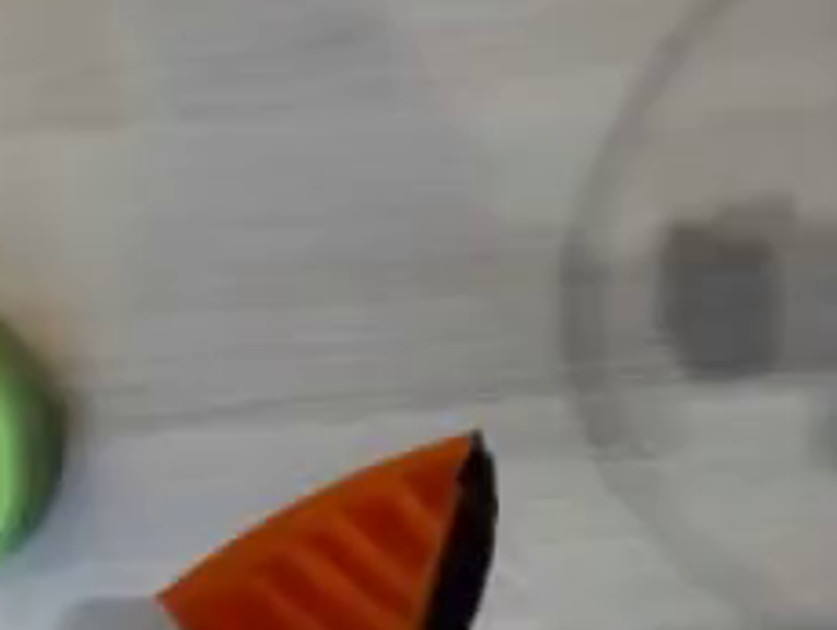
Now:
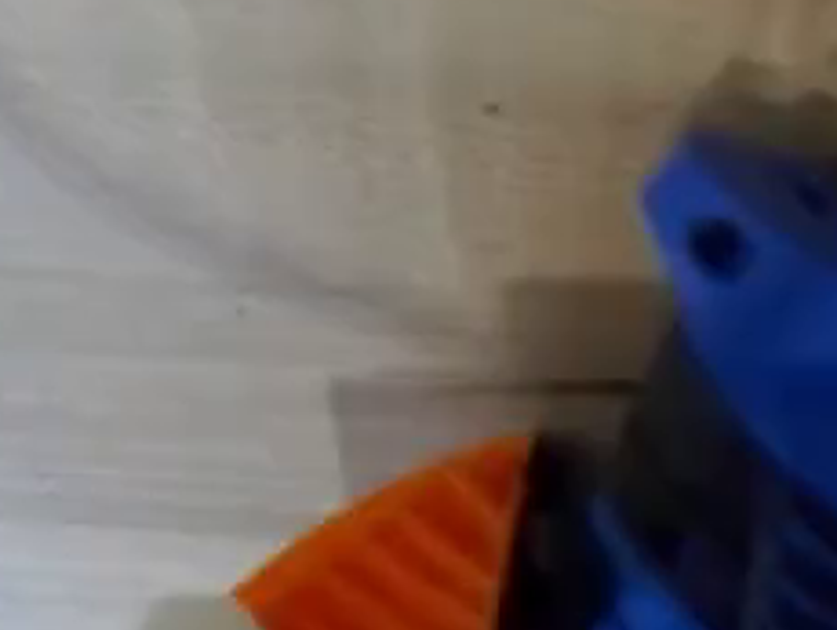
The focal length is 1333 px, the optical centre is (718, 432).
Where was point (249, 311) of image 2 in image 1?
[833, 230]
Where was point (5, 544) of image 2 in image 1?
[700, 402]
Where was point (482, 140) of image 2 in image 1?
out of view
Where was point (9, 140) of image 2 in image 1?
[727, 160]
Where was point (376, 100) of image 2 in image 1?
out of view
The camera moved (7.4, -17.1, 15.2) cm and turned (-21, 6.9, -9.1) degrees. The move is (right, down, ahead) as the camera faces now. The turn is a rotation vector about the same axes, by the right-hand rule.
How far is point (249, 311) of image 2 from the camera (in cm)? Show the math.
Same point in image 1: (833, 230)
Lens distortion: small
With the camera's turn undone = (833, 230) rotated by (21, -6.9, 9.1) degrees = (753, -310)
Shift in y = -310 - 311 = -621 px
Pixels from centre = -310 - 432 = -742 px
Depth = (focal length · move down - pixels from centre · move ahead) / shift = (1333 · (-17.1) - (-742) · 15.2) / (-621) = (-22794.3 - (-11278.4)) / (-621) = -11515.9 / (-621) = 18.5 cm
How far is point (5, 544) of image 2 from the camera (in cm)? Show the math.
Same point in image 1: (700, 402)
Lens distortion: small
With the camera's turn undone = (700, 402) rotated by (21, -6.9, 9.1) degrees = (576, -132)
Shift in y = -132 - 544 = -676 px
Pixels from centre = -132 - 432 = -564 px
Depth = (focal length · move down - pixels from centre · move ahead) / shift = (1333 · (-17.1) - (-564) · 15.2) / (-676) = (-22794.3 - (-8572.8)) / (-676) = -14221.5 / (-676) = 21.0 cm
